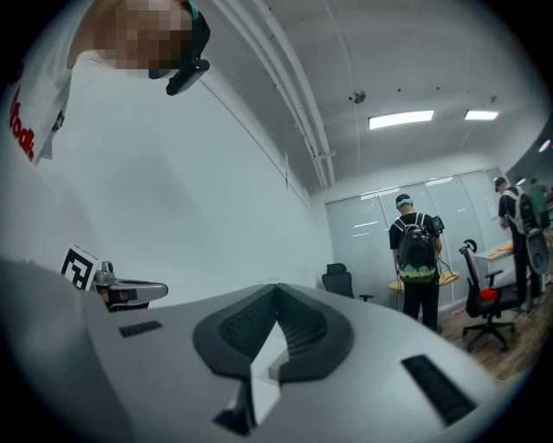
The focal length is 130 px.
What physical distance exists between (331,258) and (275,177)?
5.721 feet

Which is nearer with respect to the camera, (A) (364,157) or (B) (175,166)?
(B) (175,166)

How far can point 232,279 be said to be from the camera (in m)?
0.564

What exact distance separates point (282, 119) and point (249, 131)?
1.524m

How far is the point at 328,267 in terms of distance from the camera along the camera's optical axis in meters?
1.885

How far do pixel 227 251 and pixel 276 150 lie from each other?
4.412ft

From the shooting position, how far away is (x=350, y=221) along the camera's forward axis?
2225 mm

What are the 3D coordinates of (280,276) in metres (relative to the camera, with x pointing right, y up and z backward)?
(0.031, -0.439, -0.964)

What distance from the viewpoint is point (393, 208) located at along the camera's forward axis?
1.881 m

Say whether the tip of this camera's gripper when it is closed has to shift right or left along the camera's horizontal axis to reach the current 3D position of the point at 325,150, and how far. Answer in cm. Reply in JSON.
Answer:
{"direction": "right", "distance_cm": 72.9}

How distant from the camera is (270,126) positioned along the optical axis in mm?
1440

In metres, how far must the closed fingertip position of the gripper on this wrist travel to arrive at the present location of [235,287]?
0.562

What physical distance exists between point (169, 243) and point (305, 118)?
1.712 m

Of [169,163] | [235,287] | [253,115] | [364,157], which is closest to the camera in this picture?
[169,163]

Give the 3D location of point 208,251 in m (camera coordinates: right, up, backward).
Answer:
(-0.277, -0.129, -0.491)

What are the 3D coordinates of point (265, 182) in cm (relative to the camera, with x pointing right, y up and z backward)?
(-8.9, 30.6, -105.8)

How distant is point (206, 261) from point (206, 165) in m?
0.437

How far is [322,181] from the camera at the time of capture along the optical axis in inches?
94.20

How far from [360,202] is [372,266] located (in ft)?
3.817

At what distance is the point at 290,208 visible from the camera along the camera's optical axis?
148.7cm

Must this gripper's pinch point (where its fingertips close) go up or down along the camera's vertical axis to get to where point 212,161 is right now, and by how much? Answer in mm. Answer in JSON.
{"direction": "up", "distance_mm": 350}

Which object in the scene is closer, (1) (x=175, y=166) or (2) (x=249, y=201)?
(1) (x=175, y=166)

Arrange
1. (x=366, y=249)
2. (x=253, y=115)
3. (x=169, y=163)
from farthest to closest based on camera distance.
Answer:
(x=366, y=249), (x=253, y=115), (x=169, y=163)

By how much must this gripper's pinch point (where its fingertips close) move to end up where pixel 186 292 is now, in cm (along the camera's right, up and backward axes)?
(-30.3, -19.9, -25.6)

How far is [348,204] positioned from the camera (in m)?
2.319

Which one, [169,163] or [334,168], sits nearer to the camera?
[169,163]

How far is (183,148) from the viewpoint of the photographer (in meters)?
0.452
